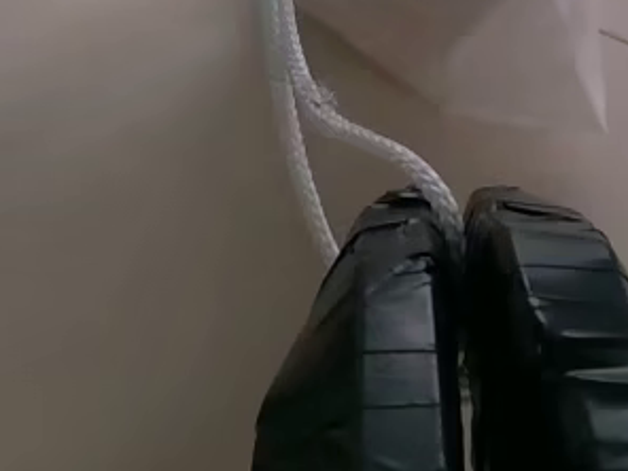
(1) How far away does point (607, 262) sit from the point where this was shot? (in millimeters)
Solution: Approx. 72mm.
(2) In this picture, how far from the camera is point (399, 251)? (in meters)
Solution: Approx. 0.078m.
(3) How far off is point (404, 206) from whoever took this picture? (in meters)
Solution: Approx. 0.090m.
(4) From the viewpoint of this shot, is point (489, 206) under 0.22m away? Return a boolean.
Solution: True
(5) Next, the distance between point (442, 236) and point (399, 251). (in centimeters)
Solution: Approx. 0.9cm.
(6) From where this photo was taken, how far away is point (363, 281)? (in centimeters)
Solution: Approx. 7.4cm.
